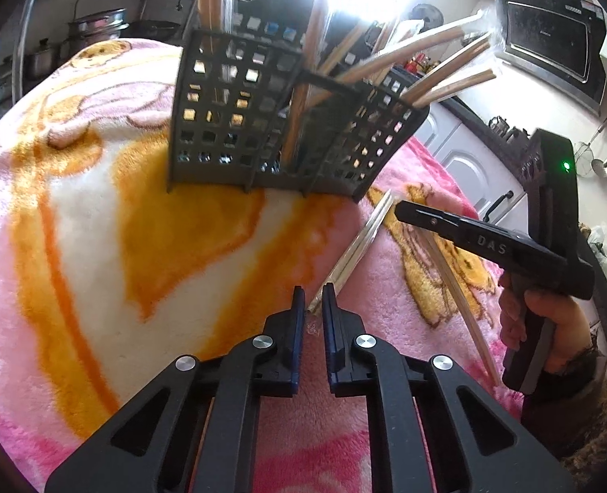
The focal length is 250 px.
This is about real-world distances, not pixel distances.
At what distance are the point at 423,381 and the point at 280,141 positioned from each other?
0.500ft

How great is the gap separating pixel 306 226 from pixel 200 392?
0.135 meters

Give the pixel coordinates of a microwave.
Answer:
[551, 41]

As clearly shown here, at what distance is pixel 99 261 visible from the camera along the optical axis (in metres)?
0.098

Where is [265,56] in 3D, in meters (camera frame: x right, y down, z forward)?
(-0.020, -0.096, 0.097)

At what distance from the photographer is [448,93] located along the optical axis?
135mm

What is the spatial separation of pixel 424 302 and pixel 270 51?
8.11 inches

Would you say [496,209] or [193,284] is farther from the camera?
[496,209]

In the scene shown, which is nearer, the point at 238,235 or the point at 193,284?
the point at 193,284

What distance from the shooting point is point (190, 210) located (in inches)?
5.65

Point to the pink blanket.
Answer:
(89, 229)

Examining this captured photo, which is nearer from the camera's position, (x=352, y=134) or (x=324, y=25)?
(x=324, y=25)

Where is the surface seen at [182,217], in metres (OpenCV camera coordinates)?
(-0.074, -0.017, 0.138)

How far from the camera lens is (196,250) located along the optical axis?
130 millimetres

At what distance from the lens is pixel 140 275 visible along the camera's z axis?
0.107m

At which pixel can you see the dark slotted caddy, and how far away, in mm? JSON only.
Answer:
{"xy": [286, 141], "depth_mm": 157}

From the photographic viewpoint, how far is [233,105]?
0.118 meters

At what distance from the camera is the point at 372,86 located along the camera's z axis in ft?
0.417

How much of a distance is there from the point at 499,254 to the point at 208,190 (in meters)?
0.192

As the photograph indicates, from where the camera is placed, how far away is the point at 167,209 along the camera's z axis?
136 millimetres
